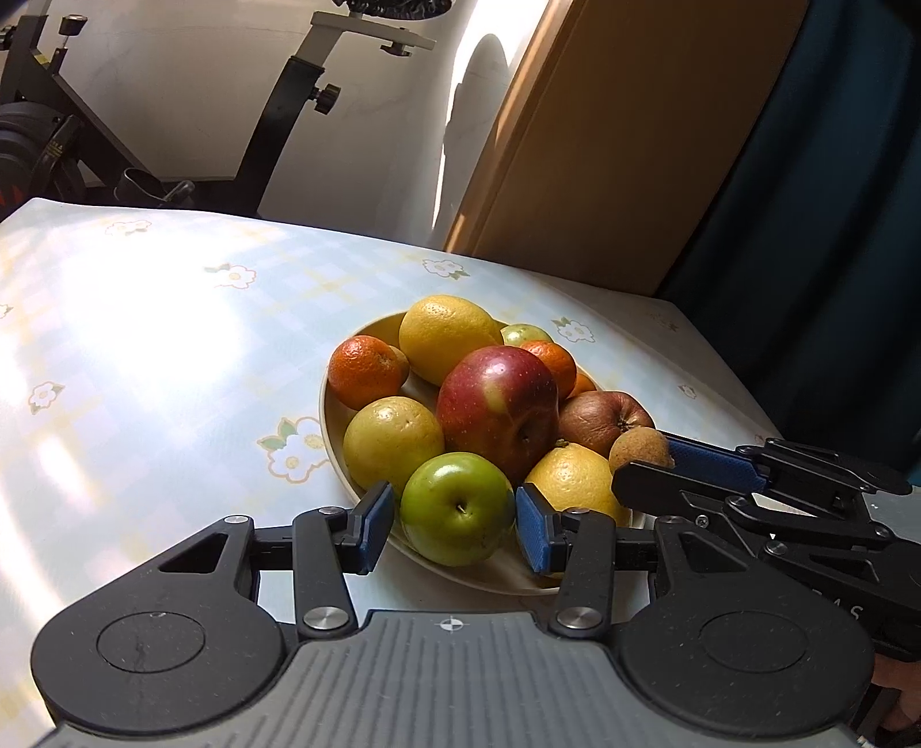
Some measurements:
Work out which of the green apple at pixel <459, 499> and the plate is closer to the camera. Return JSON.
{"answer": "green apple"}
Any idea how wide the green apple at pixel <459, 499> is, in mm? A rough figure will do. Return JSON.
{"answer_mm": 38}
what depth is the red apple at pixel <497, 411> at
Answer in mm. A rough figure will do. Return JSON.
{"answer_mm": 186}
